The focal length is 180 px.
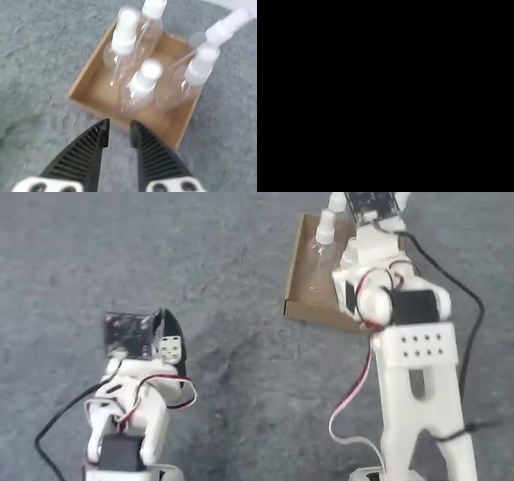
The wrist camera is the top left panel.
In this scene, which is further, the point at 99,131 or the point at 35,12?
the point at 35,12

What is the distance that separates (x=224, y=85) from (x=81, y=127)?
0.289m

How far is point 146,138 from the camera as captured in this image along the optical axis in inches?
4.32

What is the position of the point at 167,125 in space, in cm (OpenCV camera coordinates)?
(6.2, 5.2, 31.7)

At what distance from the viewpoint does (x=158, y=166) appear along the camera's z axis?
0.290 ft

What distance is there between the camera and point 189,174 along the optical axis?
0.084m

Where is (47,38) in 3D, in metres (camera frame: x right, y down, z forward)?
(-0.163, -0.112, 0.350)

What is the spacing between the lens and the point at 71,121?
0.291 meters

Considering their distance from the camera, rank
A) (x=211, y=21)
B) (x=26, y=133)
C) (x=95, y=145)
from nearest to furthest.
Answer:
(x=95, y=145), (x=26, y=133), (x=211, y=21)

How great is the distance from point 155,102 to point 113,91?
0.081m

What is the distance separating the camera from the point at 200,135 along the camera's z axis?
32.0 cm

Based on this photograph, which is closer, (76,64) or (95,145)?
(95,145)

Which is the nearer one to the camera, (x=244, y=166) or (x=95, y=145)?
(x=95, y=145)

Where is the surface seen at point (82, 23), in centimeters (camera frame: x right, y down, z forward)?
(-10.2, -15.3, 37.8)

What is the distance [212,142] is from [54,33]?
0.361 m

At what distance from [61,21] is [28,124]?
21.9 cm

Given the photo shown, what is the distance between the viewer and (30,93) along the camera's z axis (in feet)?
0.980

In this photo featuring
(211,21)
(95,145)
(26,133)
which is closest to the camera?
(95,145)

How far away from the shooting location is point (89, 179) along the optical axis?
0.262 ft

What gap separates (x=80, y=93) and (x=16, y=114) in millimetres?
100

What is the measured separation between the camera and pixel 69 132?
285 mm

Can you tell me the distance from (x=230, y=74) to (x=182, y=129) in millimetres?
202

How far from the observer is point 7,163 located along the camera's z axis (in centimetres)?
25.5
